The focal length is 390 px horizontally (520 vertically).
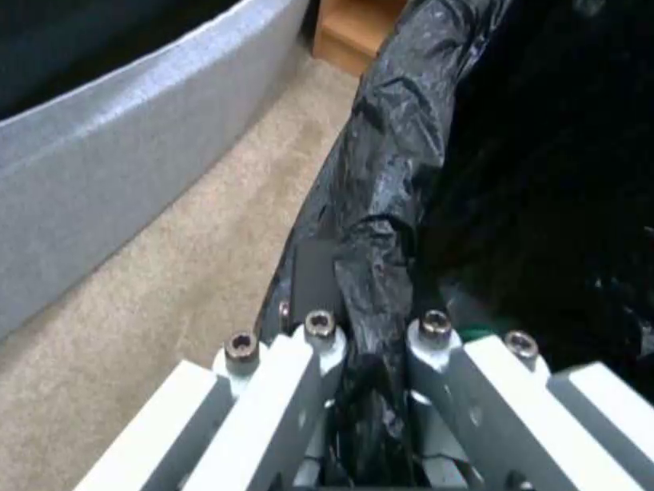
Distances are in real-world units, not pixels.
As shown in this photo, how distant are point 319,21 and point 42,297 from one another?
685 mm

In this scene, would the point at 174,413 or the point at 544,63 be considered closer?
the point at 174,413

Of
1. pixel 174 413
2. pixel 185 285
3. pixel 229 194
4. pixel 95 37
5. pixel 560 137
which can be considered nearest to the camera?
pixel 174 413

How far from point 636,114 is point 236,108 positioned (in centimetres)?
55.9

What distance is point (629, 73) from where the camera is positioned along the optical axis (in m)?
0.17

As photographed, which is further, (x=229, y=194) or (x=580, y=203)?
(x=229, y=194)

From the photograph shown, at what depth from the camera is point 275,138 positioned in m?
0.74

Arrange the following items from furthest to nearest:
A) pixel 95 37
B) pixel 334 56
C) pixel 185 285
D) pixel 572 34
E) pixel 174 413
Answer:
pixel 334 56
pixel 185 285
pixel 95 37
pixel 572 34
pixel 174 413

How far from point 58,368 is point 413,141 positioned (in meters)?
0.48

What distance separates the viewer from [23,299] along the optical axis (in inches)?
16.96

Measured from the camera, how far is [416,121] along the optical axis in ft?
0.42

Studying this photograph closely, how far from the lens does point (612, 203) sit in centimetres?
20.1

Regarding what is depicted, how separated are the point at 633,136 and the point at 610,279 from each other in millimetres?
61

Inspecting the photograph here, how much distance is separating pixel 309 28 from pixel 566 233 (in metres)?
0.82

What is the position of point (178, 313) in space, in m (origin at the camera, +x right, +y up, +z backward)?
(-0.195, -0.066, -0.510)

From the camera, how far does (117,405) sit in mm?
434

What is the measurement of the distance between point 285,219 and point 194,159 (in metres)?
0.16

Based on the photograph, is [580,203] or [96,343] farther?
[96,343]

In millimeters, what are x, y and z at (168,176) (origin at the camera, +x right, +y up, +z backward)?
(-227, 75, -551)

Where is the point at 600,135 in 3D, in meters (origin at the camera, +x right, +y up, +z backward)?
(0.133, 0.040, -0.190)

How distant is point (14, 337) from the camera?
442 mm

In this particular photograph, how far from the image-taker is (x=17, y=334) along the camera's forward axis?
1.458ft

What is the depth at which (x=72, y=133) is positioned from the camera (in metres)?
0.39
